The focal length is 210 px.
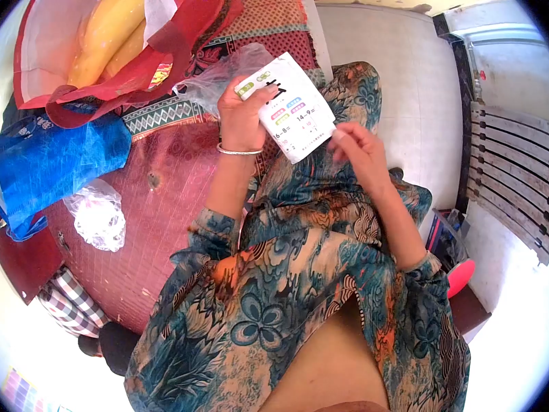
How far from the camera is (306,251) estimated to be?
0.735 ft

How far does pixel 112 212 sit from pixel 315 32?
0.679 meters

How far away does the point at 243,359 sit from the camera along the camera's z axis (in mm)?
130

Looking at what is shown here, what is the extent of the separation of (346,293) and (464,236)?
1300mm

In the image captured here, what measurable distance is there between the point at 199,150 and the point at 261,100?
0.746 feet

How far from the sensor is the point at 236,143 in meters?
0.261

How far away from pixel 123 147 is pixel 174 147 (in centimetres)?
14.9

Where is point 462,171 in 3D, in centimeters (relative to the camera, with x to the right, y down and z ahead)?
(119.0, -22.4, 91.6)

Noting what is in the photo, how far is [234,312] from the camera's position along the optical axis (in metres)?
0.158

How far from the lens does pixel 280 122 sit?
0.276 meters

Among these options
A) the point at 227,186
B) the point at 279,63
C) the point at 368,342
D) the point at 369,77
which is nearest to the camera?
the point at 368,342

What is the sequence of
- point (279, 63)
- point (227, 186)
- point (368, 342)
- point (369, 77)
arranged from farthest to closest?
point (369, 77)
point (227, 186)
point (279, 63)
point (368, 342)

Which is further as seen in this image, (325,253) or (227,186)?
(227,186)

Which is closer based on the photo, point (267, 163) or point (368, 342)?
point (368, 342)

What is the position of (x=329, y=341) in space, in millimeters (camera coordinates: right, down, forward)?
(49, 117, 152)

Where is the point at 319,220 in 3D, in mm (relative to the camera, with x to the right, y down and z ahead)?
(62, 20, 285)

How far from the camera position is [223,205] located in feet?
0.976

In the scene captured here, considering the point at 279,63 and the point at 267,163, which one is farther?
the point at 267,163

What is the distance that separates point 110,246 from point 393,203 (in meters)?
0.683

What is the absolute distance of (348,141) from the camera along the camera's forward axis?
27.4 centimetres

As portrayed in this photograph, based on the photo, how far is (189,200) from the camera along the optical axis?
489 millimetres

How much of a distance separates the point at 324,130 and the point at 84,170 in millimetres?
487

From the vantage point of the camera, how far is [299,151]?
0.965ft
